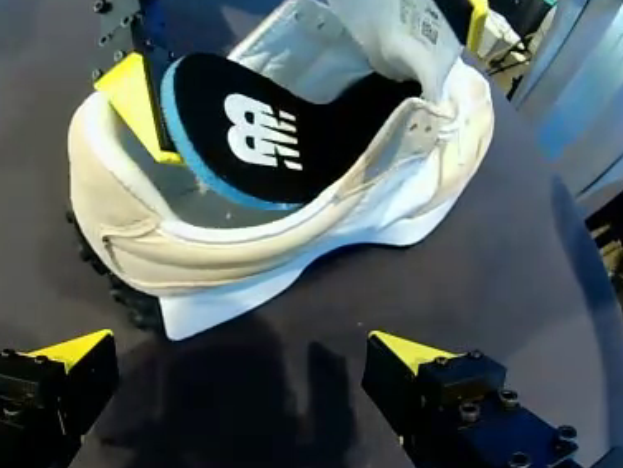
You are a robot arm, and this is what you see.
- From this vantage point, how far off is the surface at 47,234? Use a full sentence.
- From the viewpoint of this photo, the surface at 47,234 is 17.3 cm away.
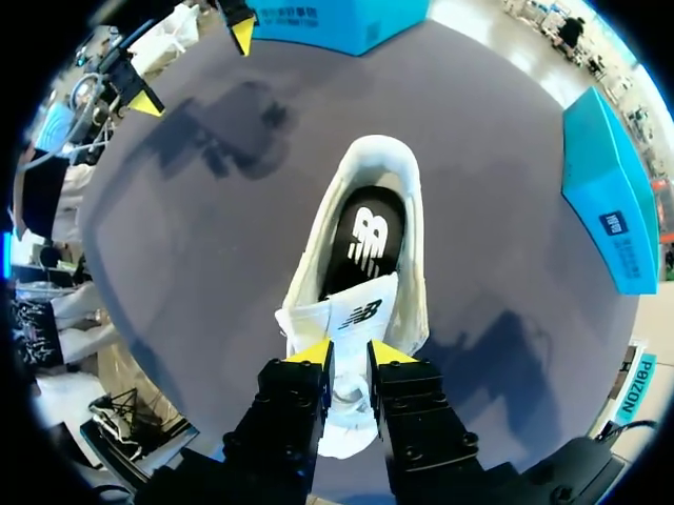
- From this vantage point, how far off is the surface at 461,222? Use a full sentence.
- From the viewpoint of this photo, the surface at 461,222 is 22.9 cm away.
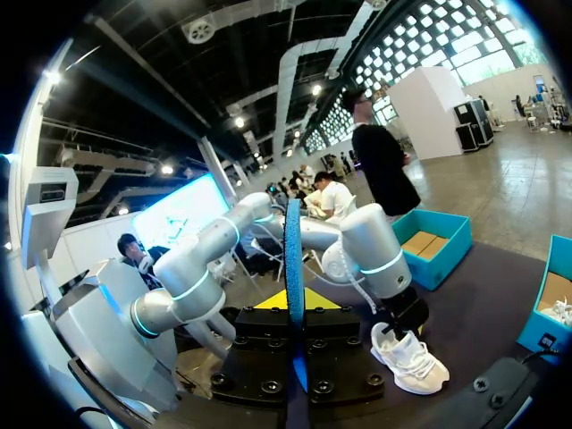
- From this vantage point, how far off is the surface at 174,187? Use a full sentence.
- From the viewpoint of this photo, the surface at 174,187 is 571.3 cm away.
